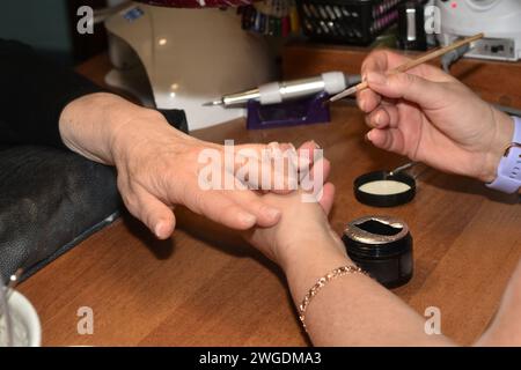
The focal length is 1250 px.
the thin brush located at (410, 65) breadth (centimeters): 0.7
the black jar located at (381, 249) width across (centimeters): 5.3
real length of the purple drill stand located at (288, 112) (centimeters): 8.8
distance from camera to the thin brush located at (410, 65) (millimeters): 1187
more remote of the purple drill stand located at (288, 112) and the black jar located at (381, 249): purple drill stand
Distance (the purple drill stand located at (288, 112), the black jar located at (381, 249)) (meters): 0.345
